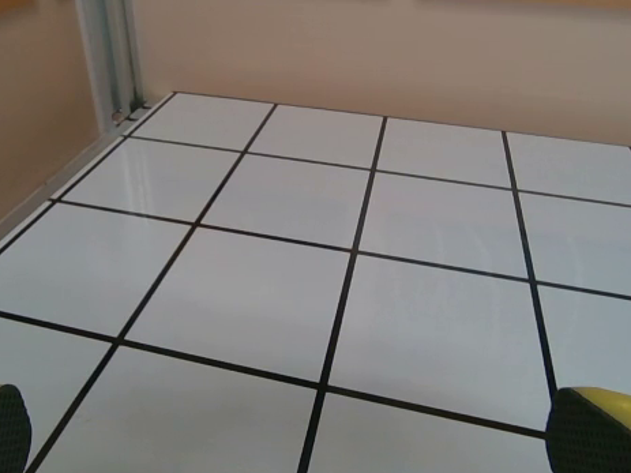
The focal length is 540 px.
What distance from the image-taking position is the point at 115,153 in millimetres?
404

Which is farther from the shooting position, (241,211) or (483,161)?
(483,161)

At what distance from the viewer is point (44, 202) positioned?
0.37 meters

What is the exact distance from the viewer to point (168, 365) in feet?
0.80

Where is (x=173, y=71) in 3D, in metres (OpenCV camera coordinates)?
(-0.138, -0.161, 0.511)

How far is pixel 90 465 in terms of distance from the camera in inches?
8.01

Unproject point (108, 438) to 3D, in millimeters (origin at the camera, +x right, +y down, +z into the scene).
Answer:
(-83, 81, 213)

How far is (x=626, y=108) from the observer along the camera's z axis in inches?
17.87

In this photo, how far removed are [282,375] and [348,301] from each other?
0.06m

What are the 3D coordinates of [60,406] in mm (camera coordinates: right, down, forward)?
(-108, 72, 223)

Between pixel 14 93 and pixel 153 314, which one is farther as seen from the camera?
pixel 14 93

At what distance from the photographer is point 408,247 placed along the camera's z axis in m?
0.33

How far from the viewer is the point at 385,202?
367 millimetres

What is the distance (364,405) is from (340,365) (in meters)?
0.02

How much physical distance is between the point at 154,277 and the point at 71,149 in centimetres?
23.9

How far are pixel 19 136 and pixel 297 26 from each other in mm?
249

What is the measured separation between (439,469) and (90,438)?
13.8 cm

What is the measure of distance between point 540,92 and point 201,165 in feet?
0.95

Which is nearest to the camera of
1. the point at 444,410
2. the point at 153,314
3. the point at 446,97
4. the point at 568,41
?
the point at 444,410

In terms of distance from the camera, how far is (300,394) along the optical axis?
237mm

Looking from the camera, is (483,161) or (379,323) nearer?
(379,323)

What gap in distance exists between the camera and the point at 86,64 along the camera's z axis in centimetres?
47.8

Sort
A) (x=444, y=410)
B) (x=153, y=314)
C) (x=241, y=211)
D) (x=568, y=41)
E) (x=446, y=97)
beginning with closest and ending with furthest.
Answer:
(x=444, y=410) < (x=153, y=314) < (x=241, y=211) < (x=568, y=41) < (x=446, y=97)
